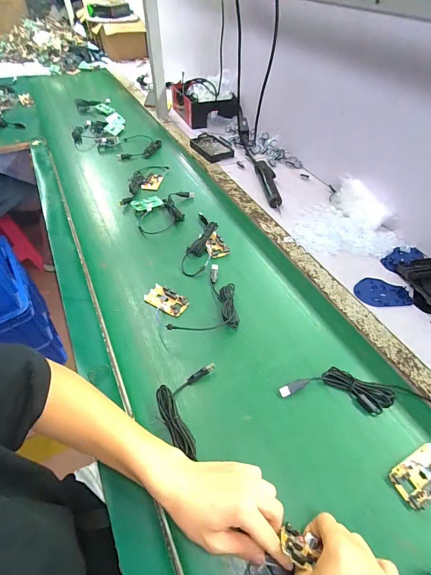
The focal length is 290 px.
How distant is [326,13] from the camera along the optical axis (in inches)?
30.37

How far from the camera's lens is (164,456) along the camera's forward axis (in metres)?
0.34

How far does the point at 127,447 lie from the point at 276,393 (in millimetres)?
230

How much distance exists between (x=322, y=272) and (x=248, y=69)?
0.90 meters

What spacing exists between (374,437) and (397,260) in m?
0.42

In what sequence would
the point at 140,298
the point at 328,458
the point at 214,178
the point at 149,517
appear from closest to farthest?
the point at 149,517 < the point at 328,458 < the point at 140,298 < the point at 214,178

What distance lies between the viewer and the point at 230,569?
1.052 feet

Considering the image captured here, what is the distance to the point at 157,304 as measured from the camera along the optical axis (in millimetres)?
553

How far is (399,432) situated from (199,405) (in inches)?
11.48

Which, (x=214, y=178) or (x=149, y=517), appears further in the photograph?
(x=214, y=178)

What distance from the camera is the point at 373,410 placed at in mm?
436

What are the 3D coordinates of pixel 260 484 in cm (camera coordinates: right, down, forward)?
(5.3, 23.3, 34.3)

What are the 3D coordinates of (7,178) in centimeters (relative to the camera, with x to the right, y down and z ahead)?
(-82.7, -43.3, 115.5)

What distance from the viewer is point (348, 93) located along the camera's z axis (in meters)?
0.90

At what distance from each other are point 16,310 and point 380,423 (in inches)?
43.06

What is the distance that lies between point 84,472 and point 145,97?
156.8 cm

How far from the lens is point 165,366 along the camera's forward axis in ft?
1.56

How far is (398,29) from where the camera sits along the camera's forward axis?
0.67 metres

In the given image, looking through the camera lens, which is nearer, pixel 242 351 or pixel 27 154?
pixel 242 351

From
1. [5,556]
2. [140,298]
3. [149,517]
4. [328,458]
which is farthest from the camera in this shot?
[140,298]

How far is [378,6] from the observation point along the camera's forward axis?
25.58 inches

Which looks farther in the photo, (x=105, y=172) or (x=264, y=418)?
(x=105, y=172)

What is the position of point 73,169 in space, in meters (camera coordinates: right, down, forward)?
(-0.462, -0.386, 0.949)
